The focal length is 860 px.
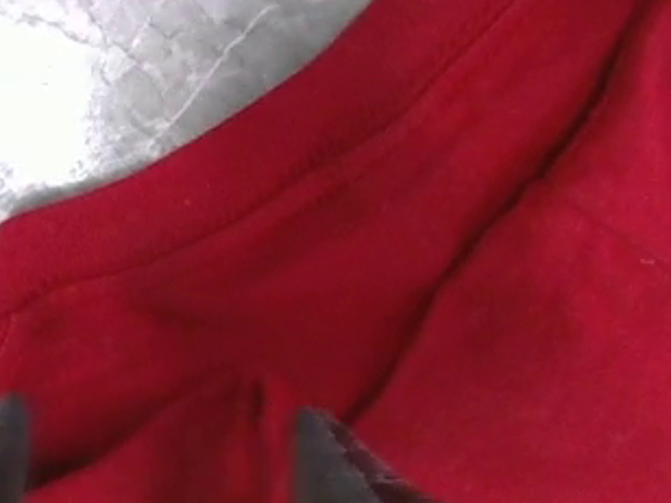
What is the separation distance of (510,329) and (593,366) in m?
0.022

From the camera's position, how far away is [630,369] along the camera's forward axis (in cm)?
20.6

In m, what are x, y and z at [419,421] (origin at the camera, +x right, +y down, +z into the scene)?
(0.019, 0.040, 0.205)

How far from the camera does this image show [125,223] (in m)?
0.179

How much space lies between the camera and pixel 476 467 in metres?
0.211

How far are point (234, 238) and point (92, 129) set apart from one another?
1.47 inches

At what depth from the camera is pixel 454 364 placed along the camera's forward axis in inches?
7.94

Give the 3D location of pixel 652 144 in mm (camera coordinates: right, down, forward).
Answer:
(63, -21, 188)

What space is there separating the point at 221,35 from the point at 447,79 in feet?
0.150

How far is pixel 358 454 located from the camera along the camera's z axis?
0.386 feet

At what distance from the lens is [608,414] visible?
210mm

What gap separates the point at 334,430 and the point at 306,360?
0.069 metres

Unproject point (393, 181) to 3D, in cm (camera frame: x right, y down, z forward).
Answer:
(1.1, -1.4, 18.4)

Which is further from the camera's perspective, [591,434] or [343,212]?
[591,434]

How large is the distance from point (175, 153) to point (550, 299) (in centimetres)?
8.9

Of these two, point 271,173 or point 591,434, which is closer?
point 271,173

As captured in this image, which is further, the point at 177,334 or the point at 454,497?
the point at 454,497

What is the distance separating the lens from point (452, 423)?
8.13 inches

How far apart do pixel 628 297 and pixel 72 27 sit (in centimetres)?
13.3

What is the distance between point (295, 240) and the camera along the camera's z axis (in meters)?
0.185

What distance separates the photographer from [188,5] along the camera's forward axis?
167 millimetres
